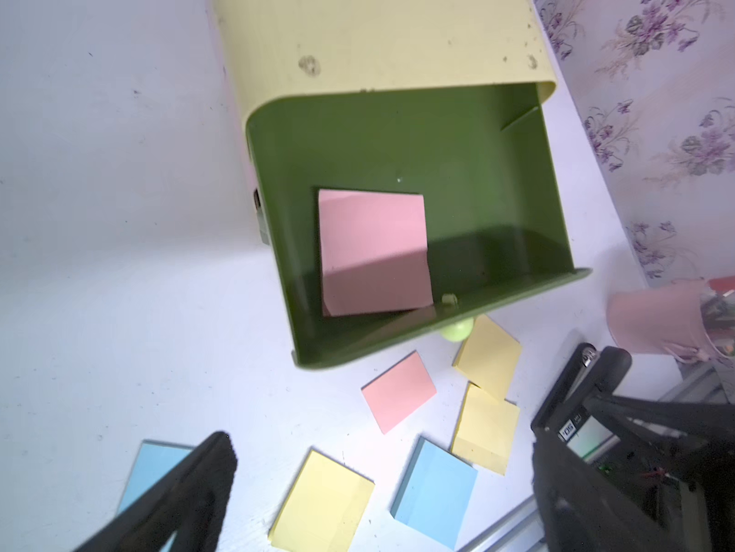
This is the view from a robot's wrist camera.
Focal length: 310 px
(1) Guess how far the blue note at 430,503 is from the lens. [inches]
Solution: That's 13.0 inches.
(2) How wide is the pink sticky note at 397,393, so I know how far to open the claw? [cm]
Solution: About 5.3 centimetres, judging by the image.
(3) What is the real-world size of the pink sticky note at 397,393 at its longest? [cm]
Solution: Approximately 7.5 centimetres.
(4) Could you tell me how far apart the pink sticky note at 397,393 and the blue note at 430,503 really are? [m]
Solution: Roughly 0.110 metres.
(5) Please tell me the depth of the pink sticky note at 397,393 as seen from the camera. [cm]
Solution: It's roughly 35.0 centimetres from the lens.
